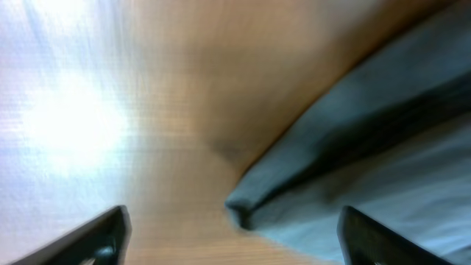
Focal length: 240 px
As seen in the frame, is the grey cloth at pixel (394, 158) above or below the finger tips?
In the frame, the grey cloth at pixel (394, 158) is above the finger tips.

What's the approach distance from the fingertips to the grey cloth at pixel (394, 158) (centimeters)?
Roughly 4.6 centimeters ahead of the tips.

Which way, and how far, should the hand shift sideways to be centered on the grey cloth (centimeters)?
Looks like 9.3 centimeters to the right.

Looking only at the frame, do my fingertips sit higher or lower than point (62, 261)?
The fingertips are higher in the frame.

